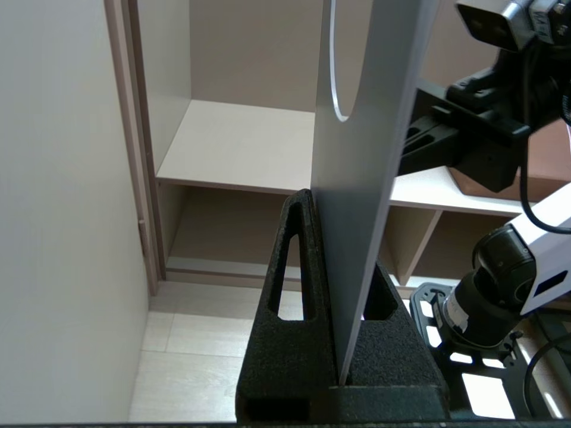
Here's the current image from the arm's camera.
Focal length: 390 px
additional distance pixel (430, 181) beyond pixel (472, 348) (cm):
62.7
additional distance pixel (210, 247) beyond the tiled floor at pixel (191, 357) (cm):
22.3
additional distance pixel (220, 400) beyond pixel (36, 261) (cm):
49.2
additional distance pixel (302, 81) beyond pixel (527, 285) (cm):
86.4
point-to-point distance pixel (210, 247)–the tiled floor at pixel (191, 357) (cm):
35.8
